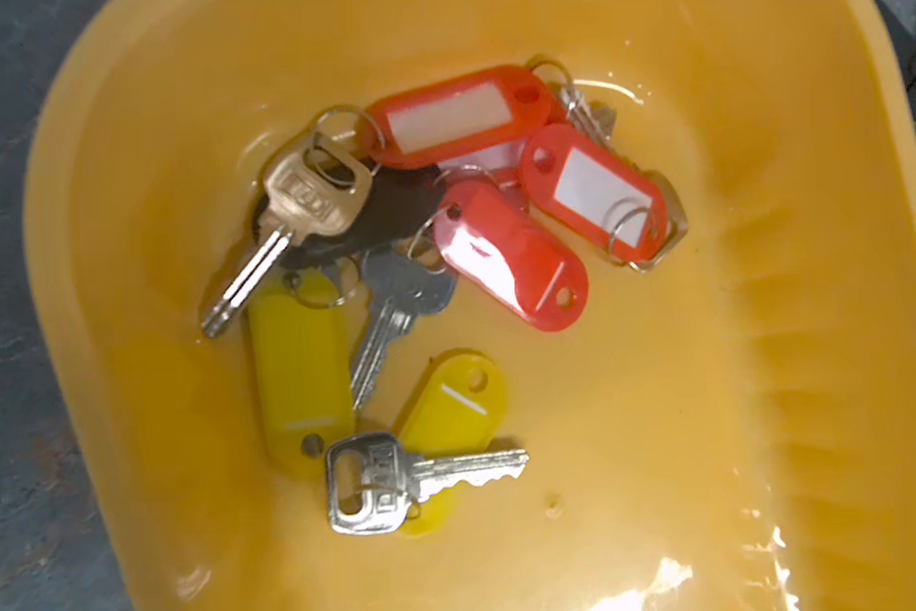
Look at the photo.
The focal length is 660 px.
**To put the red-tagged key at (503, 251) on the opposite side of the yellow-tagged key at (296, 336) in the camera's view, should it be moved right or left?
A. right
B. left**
B

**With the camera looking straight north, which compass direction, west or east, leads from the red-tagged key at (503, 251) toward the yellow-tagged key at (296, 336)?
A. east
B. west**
B

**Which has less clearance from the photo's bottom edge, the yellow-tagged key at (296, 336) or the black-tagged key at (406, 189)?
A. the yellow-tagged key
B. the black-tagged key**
A

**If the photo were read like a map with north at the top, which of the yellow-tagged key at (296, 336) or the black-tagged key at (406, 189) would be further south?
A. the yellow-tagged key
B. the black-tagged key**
A

